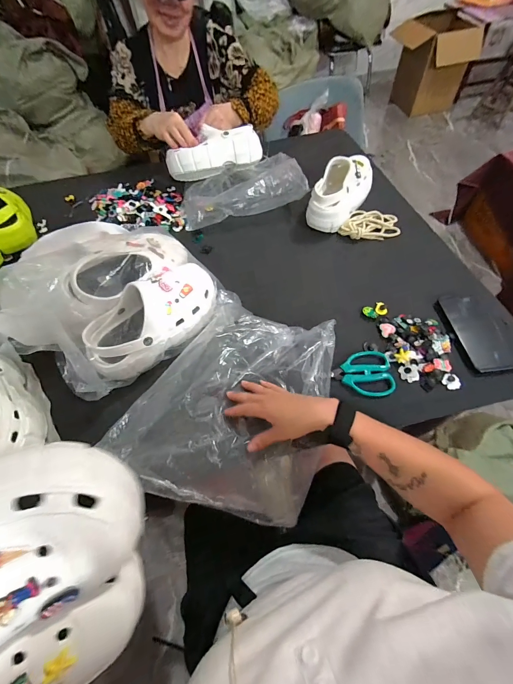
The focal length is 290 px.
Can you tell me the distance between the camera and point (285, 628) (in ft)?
0.829

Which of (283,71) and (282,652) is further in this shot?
(283,71)

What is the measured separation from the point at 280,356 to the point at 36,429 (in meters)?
0.420

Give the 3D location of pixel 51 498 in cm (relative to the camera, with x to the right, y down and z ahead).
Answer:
(-16.2, 12.4, 22.6)

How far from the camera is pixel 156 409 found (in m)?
0.473

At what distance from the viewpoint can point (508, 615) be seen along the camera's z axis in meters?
0.212

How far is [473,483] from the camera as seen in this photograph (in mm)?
330

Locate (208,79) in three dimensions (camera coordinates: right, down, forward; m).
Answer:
(-0.158, -0.860, 0.943)

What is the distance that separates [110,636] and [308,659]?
0.576 ft

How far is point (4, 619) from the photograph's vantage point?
198 millimetres

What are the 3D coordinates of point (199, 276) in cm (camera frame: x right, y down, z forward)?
(-11.0, -12.7, 55.9)

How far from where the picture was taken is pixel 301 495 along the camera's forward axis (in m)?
0.465

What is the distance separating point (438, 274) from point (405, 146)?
7.142 ft

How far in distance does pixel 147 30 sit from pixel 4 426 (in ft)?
3.752

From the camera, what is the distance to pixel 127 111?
0.891m

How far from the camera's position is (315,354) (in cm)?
52.0

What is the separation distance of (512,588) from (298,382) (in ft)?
1.068

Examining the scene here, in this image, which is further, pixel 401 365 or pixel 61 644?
pixel 401 365

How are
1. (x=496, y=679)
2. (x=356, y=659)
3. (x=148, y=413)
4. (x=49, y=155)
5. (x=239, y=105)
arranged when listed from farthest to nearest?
(x=49, y=155) → (x=239, y=105) → (x=148, y=413) → (x=356, y=659) → (x=496, y=679)

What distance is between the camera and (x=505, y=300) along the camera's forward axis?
148.1 centimetres

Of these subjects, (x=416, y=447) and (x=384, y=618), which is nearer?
(x=384, y=618)

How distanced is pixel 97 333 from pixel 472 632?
1.831 feet

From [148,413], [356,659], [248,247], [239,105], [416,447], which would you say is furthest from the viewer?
[239,105]
